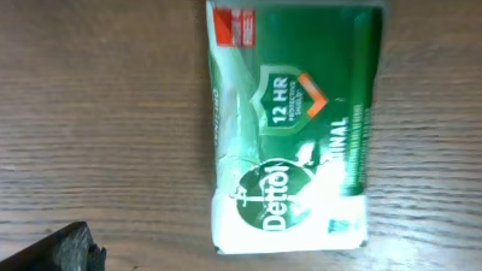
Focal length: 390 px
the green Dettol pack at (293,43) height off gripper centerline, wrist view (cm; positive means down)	-4
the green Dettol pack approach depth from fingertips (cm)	4
